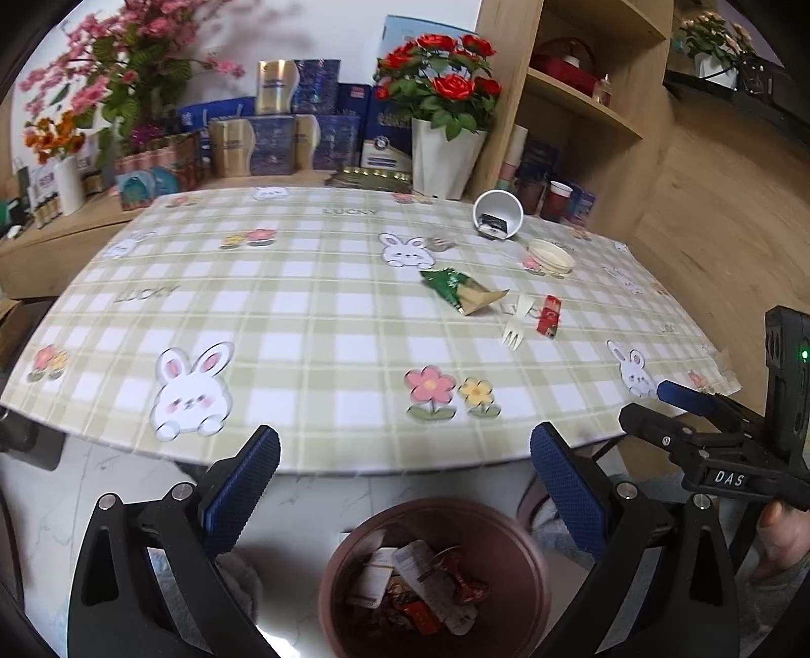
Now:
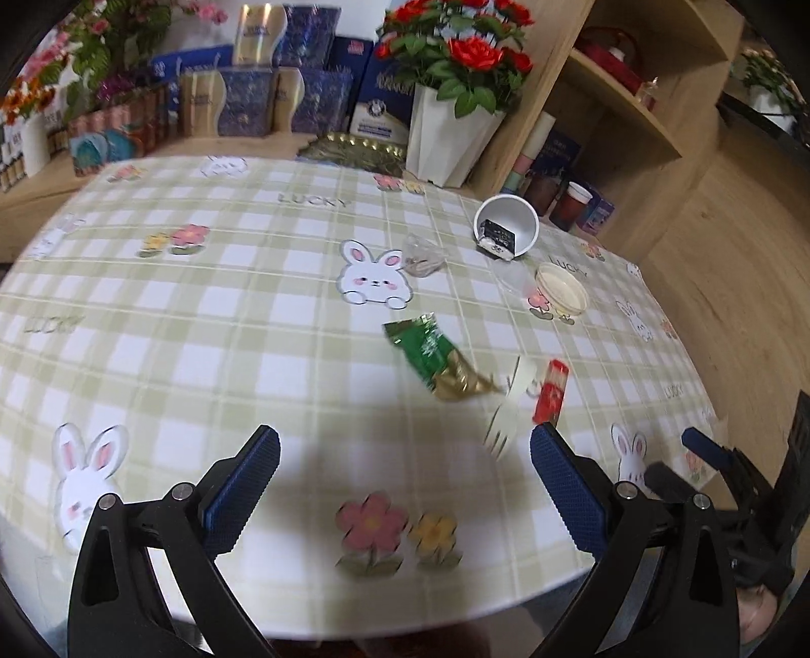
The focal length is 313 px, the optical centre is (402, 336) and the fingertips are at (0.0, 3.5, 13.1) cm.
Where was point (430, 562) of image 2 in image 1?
[477, 411]
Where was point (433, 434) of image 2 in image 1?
[464, 333]
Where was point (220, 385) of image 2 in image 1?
[309, 311]
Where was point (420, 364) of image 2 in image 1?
[448, 294]
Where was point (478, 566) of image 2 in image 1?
[515, 417]
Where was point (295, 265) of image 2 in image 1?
[349, 248]
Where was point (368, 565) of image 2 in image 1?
[431, 412]
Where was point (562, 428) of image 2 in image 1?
[562, 338]
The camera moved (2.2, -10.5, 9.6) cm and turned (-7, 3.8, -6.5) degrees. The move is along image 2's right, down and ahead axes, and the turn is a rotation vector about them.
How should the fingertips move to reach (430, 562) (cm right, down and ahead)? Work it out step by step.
In image 1: (477, 411)
Lens distortion: too large to triangulate
Depth: about 15.7 cm
Right of the camera: about 1.7 cm
Down from the camera: about 14.1 cm
Offset = (right, down, depth) - fingertips = (1.7, 14.1, 15.7) - (0.0, 3.5, 13.1) = (1.7, 10.6, 2.6) cm
Is that point where the fingertips would close? no
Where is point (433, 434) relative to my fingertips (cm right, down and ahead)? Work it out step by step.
In image 1: (464, 333)
Lens distortion: small
With the camera's turn undone = (464, 333) rotated by (7, -3.8, 6.5) degrees = (445, 301)
Disparity in y = 301 - 434 = -133 px
Pixels from centre = 301 - 336 = -35 px
Depth = (focal length * move down - pixels from centre * move ahead) / disparity = (313 * (-10.5) - (-35) * 9.6) / (-133) = (-3286.5 - (-336)) / (-133) = -2950.5 / (-133) = 22.2 cm
Right of the camera: about 2.3 cm
Down from the camera: about 7.2 cm
Offset = (right, down, depth) - fingertips = (2.3, 7.2, 22.2) - (0.0, 3.5, 13.1) = (2.3, 3.7, 9.1) cm
Is that point where the fingertips would close? no
